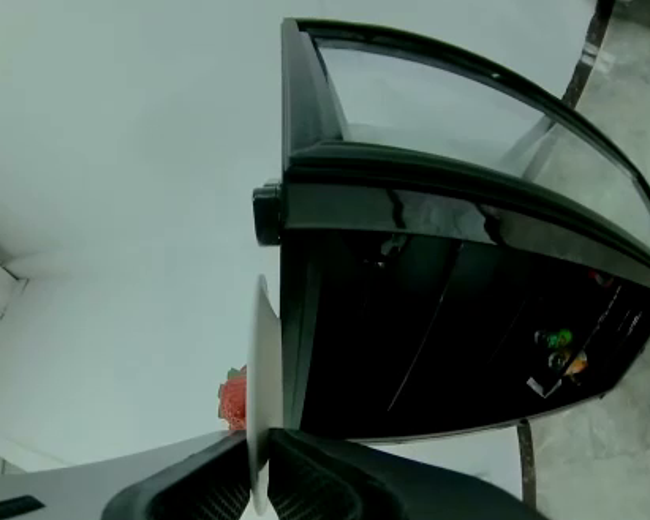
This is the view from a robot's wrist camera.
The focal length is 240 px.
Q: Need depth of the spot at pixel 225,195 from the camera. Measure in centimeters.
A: 78.5cm
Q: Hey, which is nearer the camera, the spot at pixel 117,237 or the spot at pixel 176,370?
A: The spot at pixel 176,370
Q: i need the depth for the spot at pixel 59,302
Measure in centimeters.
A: 71.8cm
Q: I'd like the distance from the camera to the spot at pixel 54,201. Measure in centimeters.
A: 59.4cm
